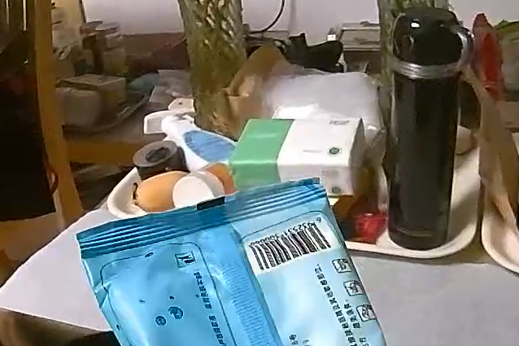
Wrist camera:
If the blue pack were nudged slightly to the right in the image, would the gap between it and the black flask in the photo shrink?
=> yes
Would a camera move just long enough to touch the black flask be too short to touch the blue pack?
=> no
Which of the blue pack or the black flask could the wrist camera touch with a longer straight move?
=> the black flask
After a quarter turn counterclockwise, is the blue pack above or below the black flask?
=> below
